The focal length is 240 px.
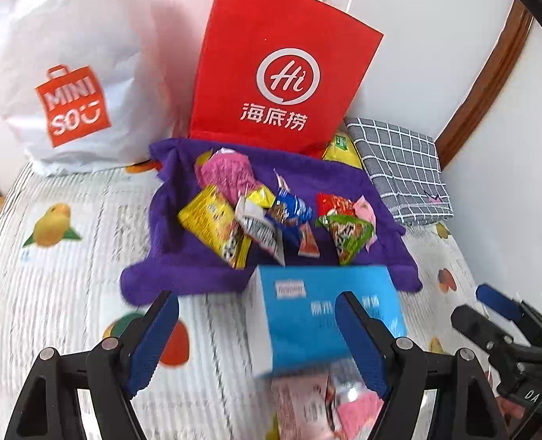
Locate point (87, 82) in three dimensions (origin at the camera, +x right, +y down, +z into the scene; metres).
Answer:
(-0.188, -0.149, 0.168)

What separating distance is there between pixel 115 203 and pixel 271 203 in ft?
0.624

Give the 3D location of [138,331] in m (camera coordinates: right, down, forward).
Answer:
(-0.048, 0.040, 0.072)

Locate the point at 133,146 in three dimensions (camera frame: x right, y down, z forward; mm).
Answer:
(-176, -97, 266)

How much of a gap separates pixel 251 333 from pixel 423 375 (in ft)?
0.556

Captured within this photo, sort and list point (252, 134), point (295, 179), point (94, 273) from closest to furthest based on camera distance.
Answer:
point (94, 273), point (252, 134), point (295, 179)

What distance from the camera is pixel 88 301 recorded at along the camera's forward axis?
0.559 ft

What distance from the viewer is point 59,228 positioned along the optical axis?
0.200 meters

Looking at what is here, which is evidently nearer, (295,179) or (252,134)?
(252,134)

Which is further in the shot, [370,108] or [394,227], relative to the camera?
[370,108]

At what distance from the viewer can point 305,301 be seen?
186 millimetres

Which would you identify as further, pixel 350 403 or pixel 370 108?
pixel 370 108

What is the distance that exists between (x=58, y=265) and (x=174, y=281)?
0.454ft

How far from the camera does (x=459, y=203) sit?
56.8 cm

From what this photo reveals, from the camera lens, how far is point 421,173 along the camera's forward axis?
0.507 metres

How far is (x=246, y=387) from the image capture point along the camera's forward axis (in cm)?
17.6

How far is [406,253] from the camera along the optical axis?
0.311 meters

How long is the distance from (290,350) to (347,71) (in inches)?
13.23

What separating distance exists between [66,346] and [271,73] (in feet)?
1.215

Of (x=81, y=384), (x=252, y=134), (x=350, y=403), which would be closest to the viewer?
(x=81, y=384)

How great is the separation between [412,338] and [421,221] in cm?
25.5

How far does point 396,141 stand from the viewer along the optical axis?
1.569 feet

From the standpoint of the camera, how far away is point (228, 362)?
0.611ft
